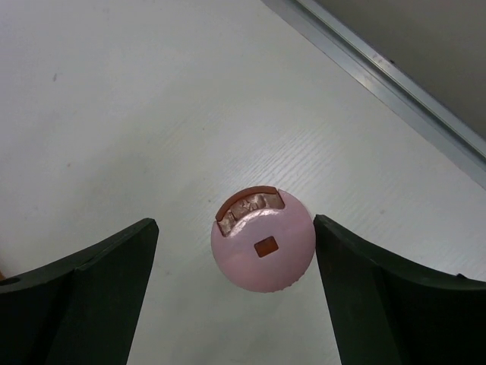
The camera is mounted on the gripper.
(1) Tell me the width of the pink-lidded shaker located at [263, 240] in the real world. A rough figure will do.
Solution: It's about 2 in across.
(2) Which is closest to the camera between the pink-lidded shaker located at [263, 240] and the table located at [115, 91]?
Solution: The pink-lidded shaker.
